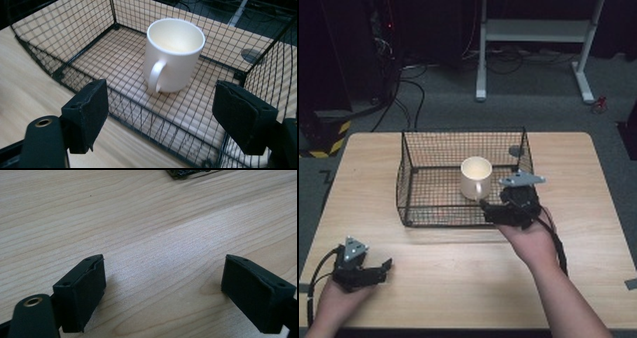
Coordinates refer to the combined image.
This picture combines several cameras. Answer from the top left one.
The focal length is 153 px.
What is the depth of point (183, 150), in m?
0.221
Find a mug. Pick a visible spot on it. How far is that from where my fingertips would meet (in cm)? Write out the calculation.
Where the fingertips would meet: pixel (160, 92), depth ≈ 11.2 cm
Mug: pixel (174, 55), depth ≈ 18.9 cm
Forward = object depth − fingertip depth = 18.9 − 11.2 = 7.7 cm
Right of the fingertips ≈ 2.3 cm
Down from the fingertips ≈ -4.2 cm
Distance = √(forward² + right² + down²) = √(7.7² + 2.3² + (-4.2)²) = 9.1 cm
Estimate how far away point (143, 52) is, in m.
0.330
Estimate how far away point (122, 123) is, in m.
0.239
